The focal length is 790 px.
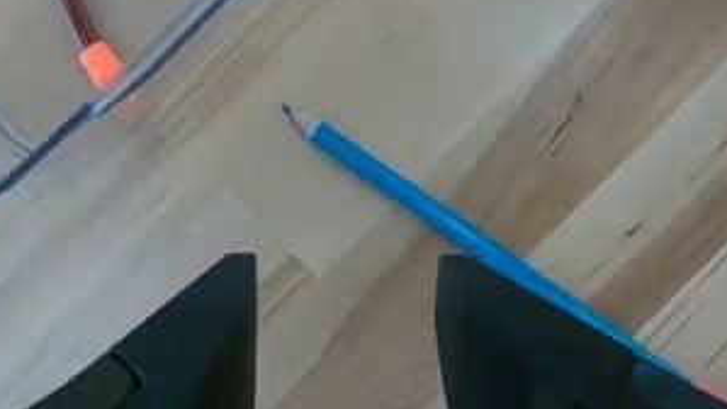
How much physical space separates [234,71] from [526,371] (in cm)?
20.9

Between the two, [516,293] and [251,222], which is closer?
[516,293]

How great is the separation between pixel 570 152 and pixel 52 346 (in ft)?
0.628

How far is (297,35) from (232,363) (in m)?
0.206

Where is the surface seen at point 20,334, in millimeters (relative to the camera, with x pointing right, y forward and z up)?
(-119, 265, -45)

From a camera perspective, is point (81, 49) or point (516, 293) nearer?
point (516, 293)

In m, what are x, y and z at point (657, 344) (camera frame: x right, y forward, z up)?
(0.100, 0.284, -0.048)

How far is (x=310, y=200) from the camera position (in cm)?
27.2

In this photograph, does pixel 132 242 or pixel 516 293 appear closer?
pixel 516 293

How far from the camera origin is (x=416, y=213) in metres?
0.272

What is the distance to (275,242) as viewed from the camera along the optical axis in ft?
0.892

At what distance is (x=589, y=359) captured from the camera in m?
0.078

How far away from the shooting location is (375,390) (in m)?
0.276

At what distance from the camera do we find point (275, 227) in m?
0.272

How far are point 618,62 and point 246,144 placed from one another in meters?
0.132

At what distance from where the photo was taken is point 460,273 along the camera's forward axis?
10.2 centimetres

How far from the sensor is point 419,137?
0.903ft

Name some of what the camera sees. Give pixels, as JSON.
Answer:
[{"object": "blue pencil", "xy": [480, 249]}]
